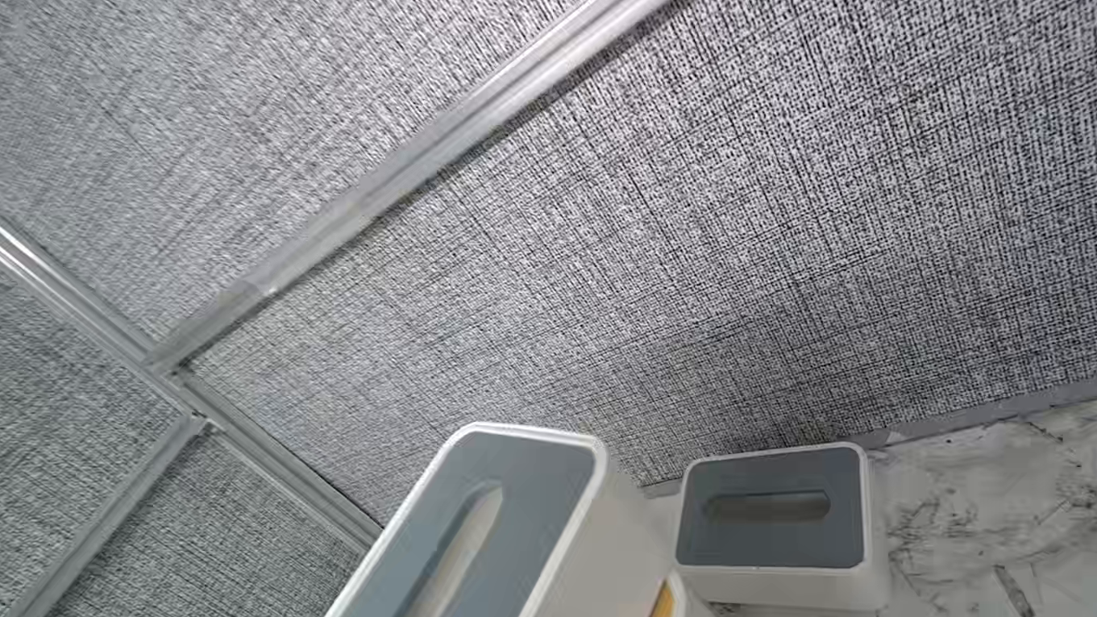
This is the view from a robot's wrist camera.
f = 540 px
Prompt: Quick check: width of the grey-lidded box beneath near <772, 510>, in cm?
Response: 10.7 cm

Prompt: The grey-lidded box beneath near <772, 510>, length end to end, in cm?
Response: 16.9 cm

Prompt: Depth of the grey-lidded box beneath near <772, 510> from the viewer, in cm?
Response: 51.9 cm

